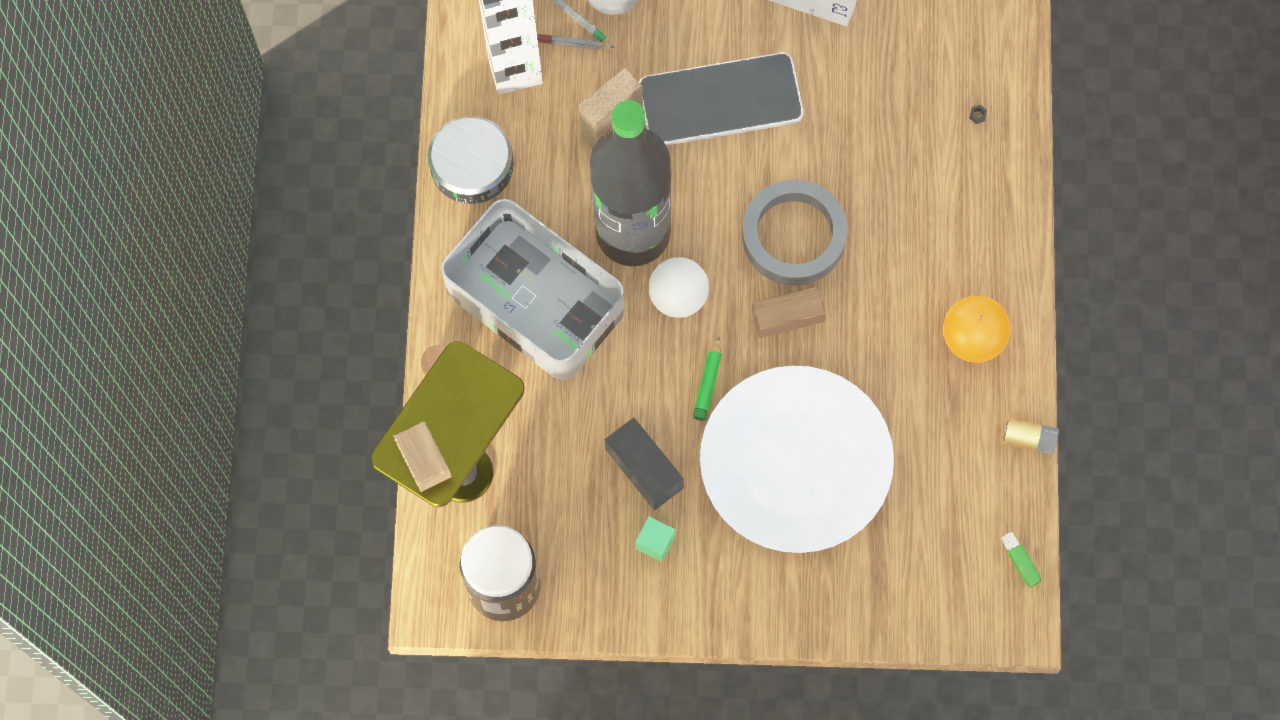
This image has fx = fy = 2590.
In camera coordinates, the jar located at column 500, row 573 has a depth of 2.4 m.
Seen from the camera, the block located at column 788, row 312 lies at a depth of 2.6 m.
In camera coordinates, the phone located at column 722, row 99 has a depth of 2.6 m.
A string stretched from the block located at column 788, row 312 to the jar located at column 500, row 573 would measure 0.4 m.
